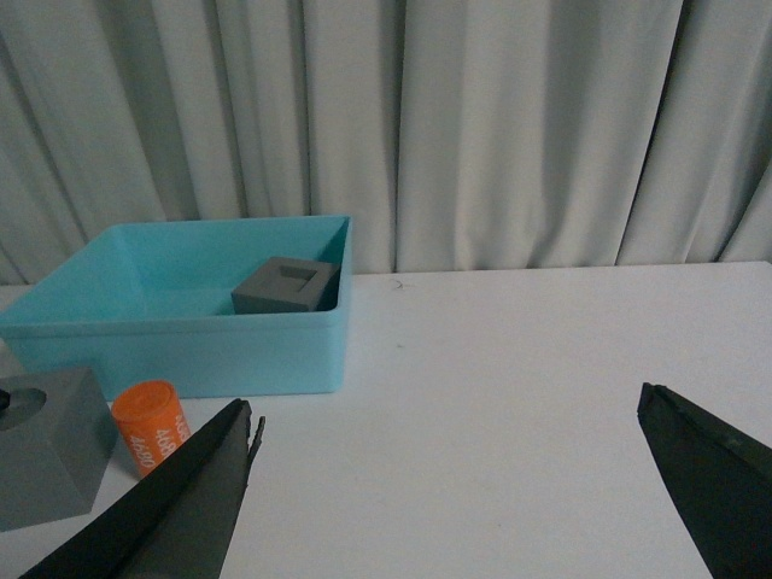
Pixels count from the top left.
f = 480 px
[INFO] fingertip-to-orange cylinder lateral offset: left: 7.2 inches
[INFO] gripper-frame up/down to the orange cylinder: down: 7.2 inches
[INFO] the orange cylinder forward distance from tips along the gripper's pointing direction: 7.2 inches
